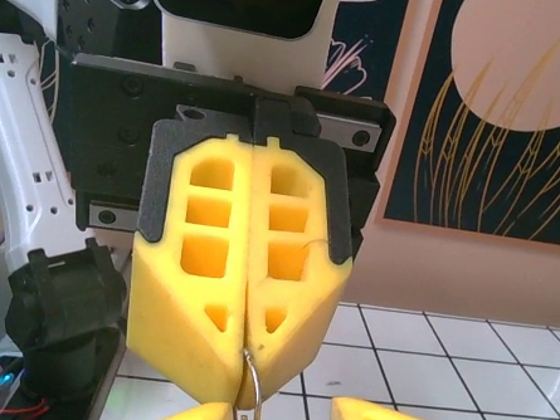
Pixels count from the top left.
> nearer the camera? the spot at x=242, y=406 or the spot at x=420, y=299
spot at x=242, y=406
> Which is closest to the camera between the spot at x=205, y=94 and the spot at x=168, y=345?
spot at x=168, y=345
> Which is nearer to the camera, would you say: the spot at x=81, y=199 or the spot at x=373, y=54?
spot at x=81, y=199
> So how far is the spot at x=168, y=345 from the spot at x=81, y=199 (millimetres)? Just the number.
79
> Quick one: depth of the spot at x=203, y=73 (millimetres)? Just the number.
161
